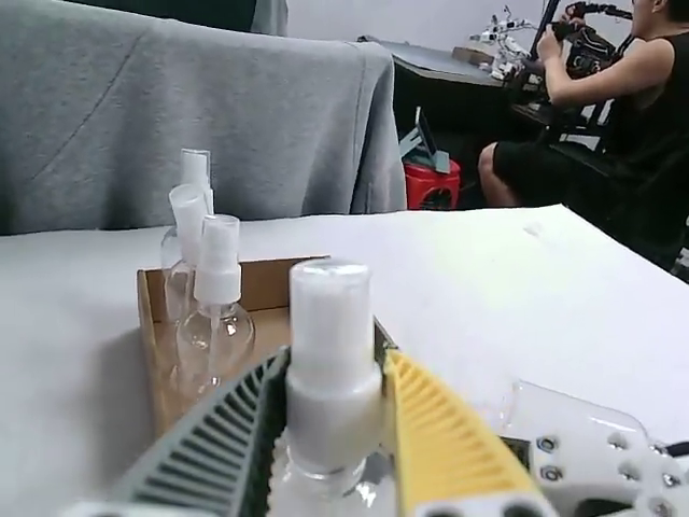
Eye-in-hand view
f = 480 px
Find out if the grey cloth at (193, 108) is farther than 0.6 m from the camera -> nope
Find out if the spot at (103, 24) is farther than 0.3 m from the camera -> yep
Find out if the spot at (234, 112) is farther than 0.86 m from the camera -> nope
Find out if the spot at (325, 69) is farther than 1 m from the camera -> nope
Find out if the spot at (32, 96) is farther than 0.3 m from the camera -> yep
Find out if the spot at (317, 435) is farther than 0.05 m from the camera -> yep
